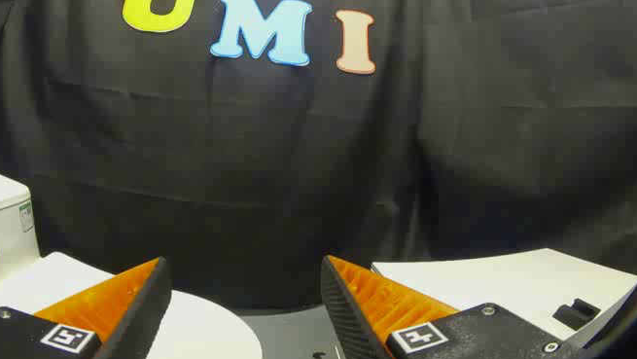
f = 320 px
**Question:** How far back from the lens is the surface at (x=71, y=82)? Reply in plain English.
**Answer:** Its depth is about 828 mm.

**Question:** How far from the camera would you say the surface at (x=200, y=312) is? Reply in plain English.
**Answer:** 501 mm.

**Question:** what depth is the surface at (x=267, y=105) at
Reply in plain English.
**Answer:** Maybe 1107 mm.

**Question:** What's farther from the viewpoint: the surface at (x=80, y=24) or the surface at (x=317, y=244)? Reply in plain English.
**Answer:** I think the surface at (x=317, y=244).

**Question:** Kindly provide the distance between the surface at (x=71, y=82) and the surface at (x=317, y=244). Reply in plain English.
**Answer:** approx 1200 mm

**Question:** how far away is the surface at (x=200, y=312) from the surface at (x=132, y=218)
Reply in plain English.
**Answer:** Around 681 mm, point to point.

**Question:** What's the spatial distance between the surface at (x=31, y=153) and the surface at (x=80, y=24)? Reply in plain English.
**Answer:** Approximately 594 mm.

